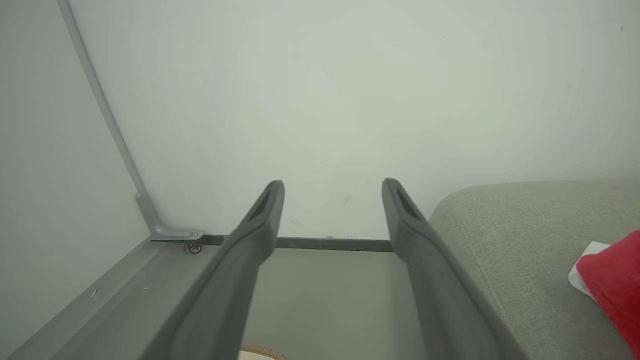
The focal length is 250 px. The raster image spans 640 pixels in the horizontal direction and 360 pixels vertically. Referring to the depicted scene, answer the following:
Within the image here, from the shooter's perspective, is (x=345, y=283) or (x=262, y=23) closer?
(x=262, y=23)

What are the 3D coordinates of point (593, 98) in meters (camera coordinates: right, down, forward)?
(0.591, -0.222, 0.511)

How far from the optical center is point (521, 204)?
38.3 cm

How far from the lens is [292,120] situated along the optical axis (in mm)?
690

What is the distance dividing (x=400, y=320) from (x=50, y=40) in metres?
1.22

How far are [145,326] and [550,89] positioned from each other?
1.19 m

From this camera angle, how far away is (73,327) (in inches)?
27.10

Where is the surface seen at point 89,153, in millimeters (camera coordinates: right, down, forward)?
(-727, -146, 752)

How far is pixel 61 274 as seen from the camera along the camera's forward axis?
0.66 meters

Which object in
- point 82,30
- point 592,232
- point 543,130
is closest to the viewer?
point 592,232

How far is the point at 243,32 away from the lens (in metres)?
0.61

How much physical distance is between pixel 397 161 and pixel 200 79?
59.9cm

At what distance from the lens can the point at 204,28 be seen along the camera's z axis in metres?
0.62

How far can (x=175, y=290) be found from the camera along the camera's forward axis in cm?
80.9

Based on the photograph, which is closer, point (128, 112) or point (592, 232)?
point (592, 232)

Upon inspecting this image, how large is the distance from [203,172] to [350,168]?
1.644 feet

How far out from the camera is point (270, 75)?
0.65 meters

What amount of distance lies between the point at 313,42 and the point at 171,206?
0.78 meters

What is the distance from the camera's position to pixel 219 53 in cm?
64.6

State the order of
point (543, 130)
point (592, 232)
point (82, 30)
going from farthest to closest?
point (82, 30) → point (543, 130) → point (592, 232)

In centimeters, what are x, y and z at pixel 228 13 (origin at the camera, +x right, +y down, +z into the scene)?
(-22.9, -45.6, 59.6)

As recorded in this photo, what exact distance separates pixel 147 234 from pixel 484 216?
109.3 centimetres
